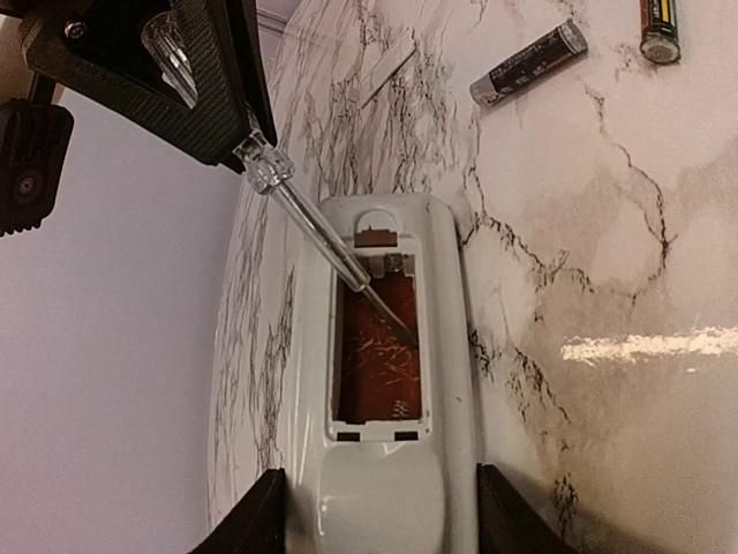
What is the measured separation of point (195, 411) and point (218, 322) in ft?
0.474

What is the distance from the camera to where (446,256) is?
0.111m

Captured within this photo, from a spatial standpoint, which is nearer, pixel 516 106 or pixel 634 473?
pixel 634 473

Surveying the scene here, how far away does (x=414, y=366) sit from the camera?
9.7cm

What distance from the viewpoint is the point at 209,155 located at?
3.51 inches

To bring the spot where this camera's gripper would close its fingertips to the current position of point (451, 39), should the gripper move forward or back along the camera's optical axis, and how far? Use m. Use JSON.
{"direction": "forward", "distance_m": 0.054}

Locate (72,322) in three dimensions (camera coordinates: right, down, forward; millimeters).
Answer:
(-440, 54, 444)

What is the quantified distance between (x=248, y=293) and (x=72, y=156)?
0.420 m

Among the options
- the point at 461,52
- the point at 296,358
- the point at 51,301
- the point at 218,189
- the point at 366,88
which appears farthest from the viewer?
the point at 218,189

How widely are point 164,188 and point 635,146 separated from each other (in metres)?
0.627

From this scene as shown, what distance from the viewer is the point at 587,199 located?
0.085 metres

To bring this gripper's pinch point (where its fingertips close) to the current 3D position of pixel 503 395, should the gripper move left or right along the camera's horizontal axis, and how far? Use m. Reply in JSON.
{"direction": "right", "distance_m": 0.033}

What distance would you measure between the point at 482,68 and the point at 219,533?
0.527 feet

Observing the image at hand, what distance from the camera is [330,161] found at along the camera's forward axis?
0.797 ft

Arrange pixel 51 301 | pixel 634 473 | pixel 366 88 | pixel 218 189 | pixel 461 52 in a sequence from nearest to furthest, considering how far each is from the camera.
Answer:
1. pixel 634 473
2. pixel 461 52
3. pixel 366 88
4. pixel 51 301
5. pixel 218 189

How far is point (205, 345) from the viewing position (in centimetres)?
54.9

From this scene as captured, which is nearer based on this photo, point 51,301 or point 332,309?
point 332,309

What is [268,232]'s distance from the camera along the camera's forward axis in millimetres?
352

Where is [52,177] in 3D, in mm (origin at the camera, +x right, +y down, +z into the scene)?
(-139, -46, 123)

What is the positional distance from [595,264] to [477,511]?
0.214 feet

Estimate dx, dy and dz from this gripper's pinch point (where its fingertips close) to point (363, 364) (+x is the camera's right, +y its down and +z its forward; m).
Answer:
(-0.004, -0.033, 0.006)

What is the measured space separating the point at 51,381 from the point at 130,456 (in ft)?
0.529

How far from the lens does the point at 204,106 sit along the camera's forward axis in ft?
0.275

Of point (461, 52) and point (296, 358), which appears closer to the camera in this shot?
point (296, 358)

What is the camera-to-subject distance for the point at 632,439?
6.5 cm

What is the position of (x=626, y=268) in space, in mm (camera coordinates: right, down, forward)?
(55, -4, 74)

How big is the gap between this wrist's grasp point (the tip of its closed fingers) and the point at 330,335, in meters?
0.043
